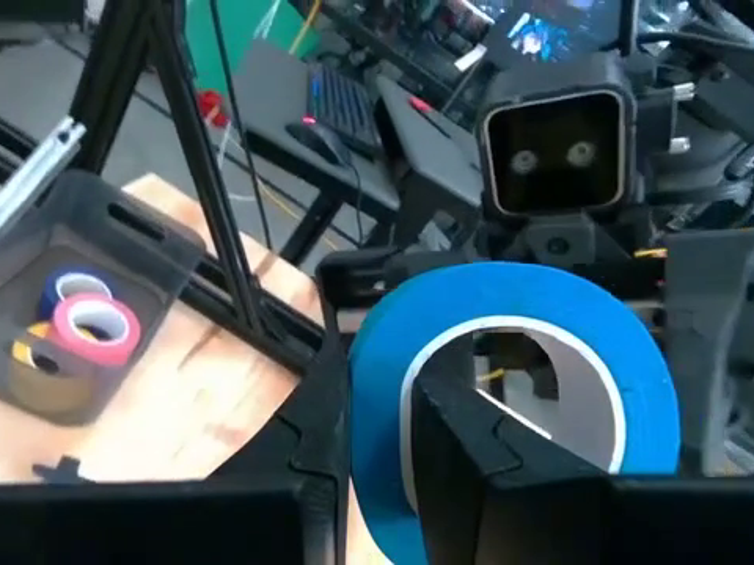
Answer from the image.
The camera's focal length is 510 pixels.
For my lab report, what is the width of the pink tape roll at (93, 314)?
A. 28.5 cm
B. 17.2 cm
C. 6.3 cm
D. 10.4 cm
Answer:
C
